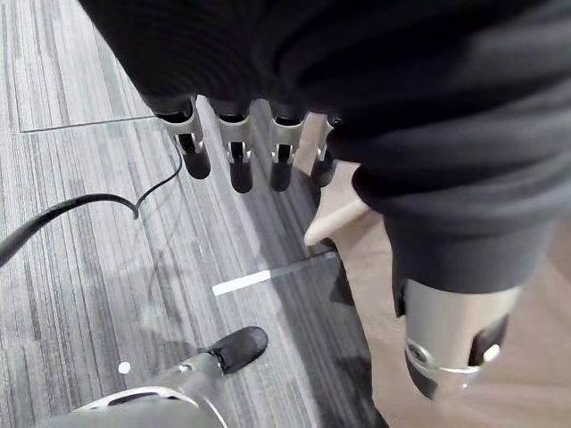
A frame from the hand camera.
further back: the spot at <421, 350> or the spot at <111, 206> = spot at <111, 206>
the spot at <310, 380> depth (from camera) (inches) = 23.1
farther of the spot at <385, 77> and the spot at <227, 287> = spot at <227, 287>
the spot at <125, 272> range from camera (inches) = 22.4
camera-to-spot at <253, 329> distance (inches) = 23.0
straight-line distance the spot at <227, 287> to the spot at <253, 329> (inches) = 4.2
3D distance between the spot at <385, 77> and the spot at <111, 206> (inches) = 27.5
